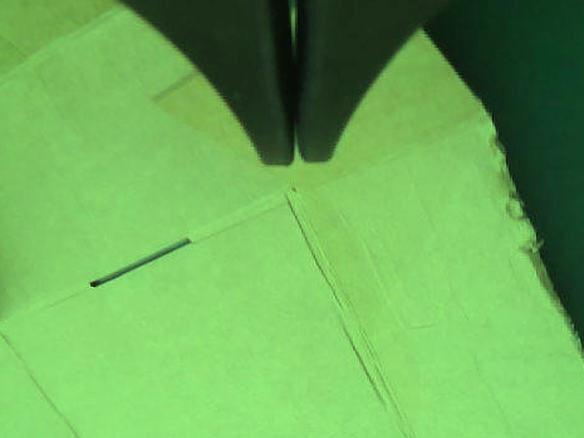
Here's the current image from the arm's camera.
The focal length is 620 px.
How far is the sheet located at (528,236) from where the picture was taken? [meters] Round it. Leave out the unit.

0.29

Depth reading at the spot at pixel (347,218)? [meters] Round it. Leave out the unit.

0.30

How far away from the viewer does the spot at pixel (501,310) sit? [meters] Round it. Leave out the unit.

0.31

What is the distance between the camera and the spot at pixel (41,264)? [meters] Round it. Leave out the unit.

0.33

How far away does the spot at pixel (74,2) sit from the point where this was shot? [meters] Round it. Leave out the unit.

0.29

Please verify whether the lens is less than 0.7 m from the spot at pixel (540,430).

Yes.

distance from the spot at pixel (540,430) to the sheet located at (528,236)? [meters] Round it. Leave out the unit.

0.11

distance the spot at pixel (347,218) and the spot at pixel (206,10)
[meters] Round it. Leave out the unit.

0.24

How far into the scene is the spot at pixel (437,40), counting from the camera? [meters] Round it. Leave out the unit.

0.28

